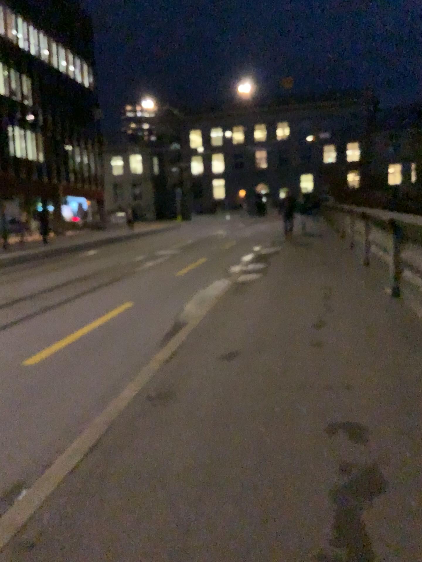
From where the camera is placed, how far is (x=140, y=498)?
237 centimetres

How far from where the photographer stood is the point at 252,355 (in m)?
4.48

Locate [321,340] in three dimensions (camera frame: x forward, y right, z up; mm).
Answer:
(4758, 1110, -656)

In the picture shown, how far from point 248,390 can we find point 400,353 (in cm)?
144

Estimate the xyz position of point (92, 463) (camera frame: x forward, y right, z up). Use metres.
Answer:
(2.75, -0.68, -1.09)

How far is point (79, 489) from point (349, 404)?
1819mm

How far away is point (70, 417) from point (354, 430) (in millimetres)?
2048

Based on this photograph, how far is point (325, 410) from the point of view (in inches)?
125

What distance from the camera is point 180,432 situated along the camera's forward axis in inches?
120

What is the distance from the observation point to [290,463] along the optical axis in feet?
8.47

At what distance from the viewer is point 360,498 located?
2219 millimetres

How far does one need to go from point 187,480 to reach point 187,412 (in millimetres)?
845

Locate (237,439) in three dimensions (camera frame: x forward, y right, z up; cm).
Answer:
(290, 17, -100)

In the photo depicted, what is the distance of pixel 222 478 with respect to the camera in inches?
98.0

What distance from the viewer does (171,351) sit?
488 cm

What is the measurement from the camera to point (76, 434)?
3285mm

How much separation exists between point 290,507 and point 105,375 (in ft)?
8.44
